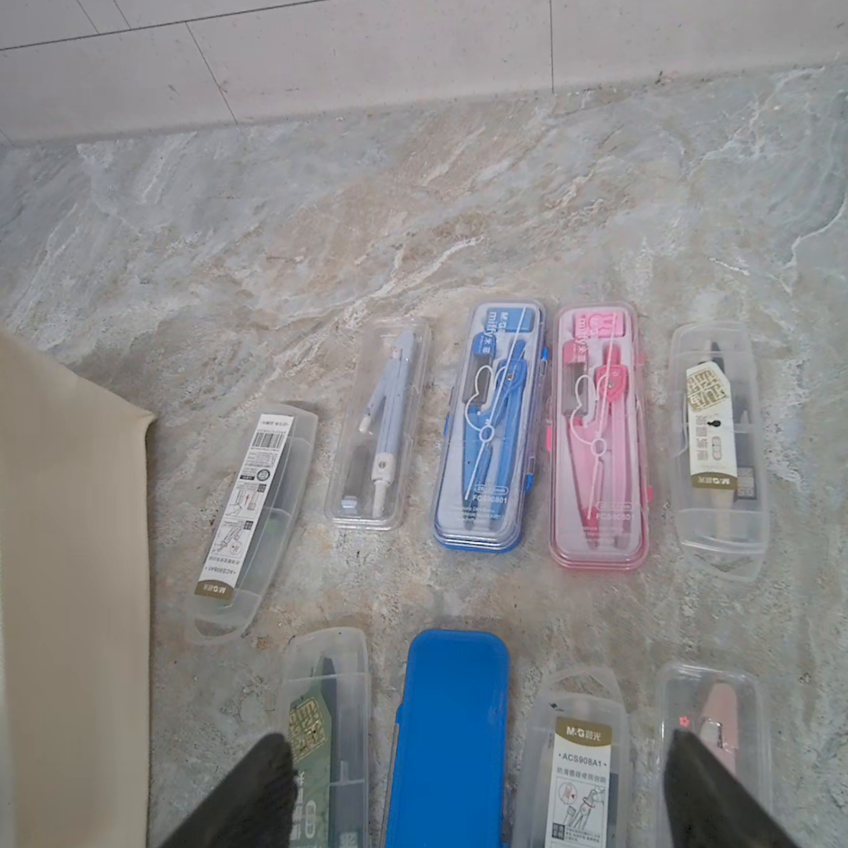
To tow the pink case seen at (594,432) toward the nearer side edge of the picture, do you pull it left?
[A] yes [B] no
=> B
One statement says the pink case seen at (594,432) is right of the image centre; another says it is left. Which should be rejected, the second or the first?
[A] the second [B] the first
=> A
